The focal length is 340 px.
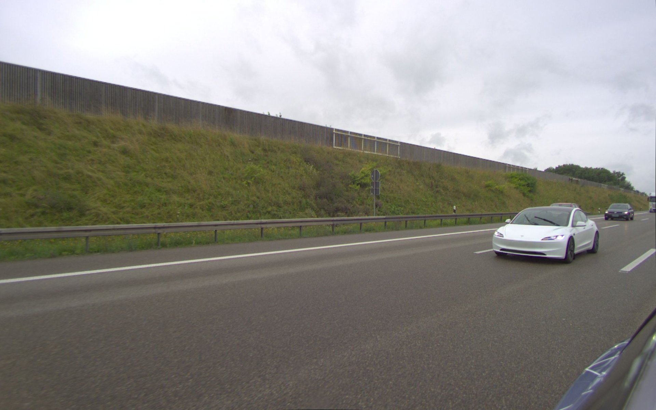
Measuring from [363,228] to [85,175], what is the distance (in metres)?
13.2

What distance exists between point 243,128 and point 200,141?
5.42 meters

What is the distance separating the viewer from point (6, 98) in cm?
1794

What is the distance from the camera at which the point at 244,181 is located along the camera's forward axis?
789 inches

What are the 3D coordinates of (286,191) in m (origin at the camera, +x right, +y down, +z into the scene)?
(-2.32, -0.57, 21.31)

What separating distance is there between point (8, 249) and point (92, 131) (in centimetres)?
1080

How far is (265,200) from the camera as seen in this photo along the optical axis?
19628 millimetres

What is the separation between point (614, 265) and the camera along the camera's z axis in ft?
26.6

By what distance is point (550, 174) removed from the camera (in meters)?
76.2

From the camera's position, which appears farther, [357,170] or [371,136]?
[371,136]

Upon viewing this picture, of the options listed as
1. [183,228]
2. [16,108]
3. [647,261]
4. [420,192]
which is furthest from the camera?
[420,192]

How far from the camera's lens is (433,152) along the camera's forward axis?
44623mm

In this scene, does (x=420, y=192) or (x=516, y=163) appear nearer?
(x=420, y=192)

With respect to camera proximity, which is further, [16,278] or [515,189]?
[515,189]

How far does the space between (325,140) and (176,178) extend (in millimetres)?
17301

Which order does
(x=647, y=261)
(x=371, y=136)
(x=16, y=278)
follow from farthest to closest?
(x=371, y=136) → (x=647, y=261) → (x=16, y=278)

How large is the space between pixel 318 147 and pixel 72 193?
745 inches

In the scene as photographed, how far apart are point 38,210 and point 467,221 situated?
25.3 metres

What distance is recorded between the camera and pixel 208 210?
16895 mm

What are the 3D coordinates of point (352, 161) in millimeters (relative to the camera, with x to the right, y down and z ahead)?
(2569, -3405, 30162)

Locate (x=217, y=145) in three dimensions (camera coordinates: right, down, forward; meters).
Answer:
(-7.16, -3.62, 22.85)

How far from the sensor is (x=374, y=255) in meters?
9.58

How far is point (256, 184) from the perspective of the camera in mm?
20530
